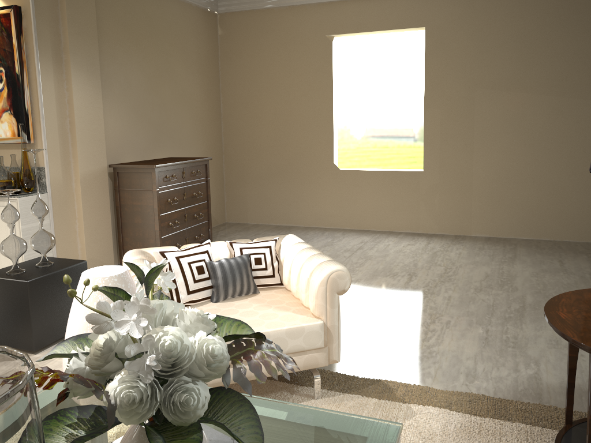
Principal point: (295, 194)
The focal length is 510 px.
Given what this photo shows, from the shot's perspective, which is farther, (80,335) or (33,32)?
(33,32)

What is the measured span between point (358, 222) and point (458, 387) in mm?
3142

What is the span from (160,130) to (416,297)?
8.81 feet

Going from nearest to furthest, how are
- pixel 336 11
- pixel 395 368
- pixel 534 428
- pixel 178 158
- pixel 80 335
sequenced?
1. pixel 80 335
2. pixel 534 428
3. pixel 395 368
4. pixel 178 158
5. pixel 336 11

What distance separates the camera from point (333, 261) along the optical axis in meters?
2.01

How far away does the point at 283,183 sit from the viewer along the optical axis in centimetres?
544

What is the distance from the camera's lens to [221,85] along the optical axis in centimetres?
554

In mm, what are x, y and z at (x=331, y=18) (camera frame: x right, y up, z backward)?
(354, 1722, -5017)

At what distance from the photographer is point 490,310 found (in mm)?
2951

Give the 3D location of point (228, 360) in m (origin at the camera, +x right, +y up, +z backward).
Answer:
(-0.14, -0.35, -1.07)

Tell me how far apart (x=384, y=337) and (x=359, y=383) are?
0.51 metres

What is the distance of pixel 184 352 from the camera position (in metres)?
0.99

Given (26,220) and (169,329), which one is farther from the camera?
(26,220)

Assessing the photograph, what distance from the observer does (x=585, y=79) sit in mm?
4322

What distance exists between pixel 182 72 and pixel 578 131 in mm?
3590

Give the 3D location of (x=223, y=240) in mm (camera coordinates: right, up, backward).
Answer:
(-690, -440, -4870)

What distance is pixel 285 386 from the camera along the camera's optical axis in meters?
2.12

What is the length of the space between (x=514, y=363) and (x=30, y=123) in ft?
10.4

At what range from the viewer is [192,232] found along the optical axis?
430 centimetres

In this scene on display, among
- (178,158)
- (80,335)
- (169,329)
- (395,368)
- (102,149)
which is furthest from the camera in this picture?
(178,158)

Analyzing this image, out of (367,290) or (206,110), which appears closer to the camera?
(367,290)

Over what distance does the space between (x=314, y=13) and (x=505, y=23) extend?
1.78 metres

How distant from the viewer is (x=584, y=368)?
2246mm
